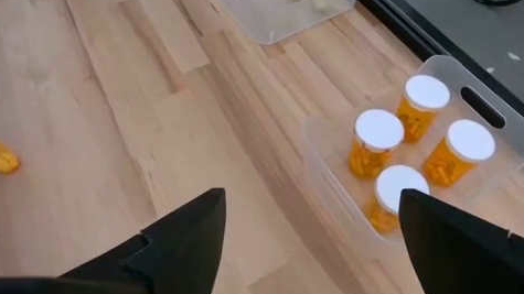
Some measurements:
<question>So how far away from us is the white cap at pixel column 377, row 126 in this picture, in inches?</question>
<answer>13.2 in</answer>
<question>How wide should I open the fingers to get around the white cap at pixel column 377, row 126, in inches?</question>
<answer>1.7 in</answer>
